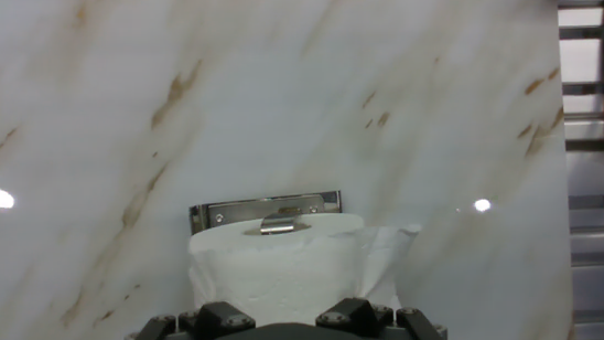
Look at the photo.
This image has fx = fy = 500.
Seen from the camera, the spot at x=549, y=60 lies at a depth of 36 centimeters.
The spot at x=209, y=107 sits 34 centimeters from the camera.
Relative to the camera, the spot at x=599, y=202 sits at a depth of 36 centimeters.
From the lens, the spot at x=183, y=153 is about 34 centimeters away.
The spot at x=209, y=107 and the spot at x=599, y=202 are 28 centimeters apart.
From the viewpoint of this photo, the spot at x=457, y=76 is 35 centimeters away.
